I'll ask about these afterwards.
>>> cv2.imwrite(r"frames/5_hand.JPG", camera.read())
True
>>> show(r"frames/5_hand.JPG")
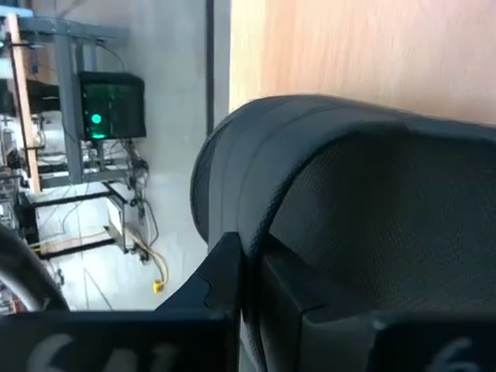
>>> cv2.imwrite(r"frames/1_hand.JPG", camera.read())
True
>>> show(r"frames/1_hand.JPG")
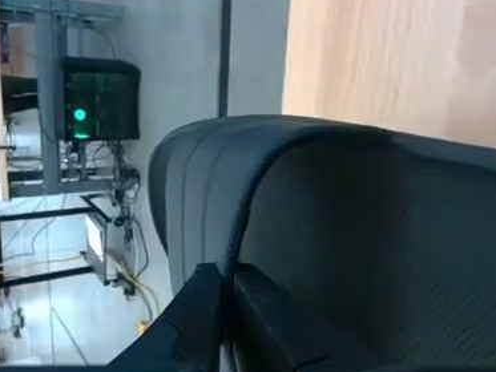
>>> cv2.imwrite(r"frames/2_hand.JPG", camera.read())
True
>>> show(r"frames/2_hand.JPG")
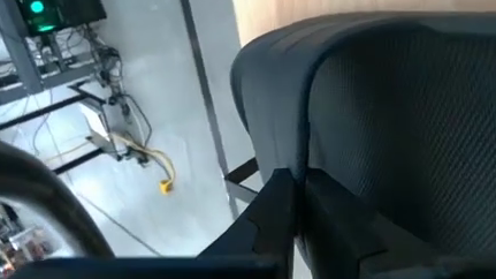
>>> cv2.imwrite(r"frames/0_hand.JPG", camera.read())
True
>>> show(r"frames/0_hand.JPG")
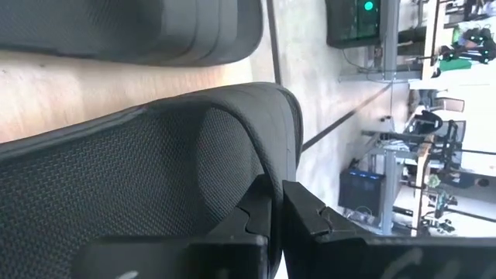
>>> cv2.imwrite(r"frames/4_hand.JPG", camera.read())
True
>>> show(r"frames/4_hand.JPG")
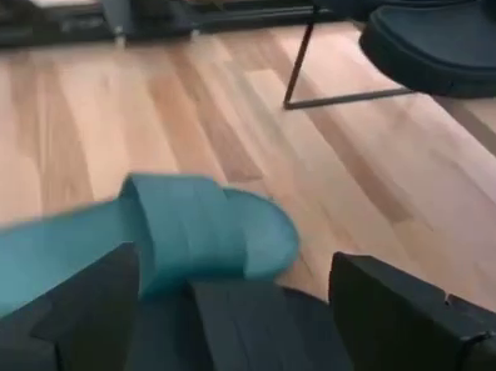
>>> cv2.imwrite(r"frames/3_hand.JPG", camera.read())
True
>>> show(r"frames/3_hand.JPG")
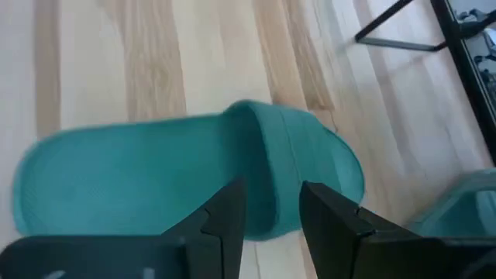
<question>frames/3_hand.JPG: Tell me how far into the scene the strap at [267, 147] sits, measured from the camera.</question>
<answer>0.16 meters</answer>
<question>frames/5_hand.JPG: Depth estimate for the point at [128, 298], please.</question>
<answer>3.18 meters</answer>
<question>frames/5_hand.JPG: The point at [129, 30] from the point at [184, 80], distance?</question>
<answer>0.90 meters</answer>
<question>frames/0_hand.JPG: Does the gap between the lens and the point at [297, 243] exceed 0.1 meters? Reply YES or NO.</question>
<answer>NO</answer>
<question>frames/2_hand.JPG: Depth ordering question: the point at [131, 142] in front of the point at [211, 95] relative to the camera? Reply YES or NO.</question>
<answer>NO</answer>
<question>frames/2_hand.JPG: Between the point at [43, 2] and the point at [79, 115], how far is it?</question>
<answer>1.03 meters</answer>
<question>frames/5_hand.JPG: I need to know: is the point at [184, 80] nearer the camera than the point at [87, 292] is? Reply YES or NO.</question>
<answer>YES</answer>
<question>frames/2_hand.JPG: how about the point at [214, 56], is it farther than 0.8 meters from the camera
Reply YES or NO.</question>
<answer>YES</answer>
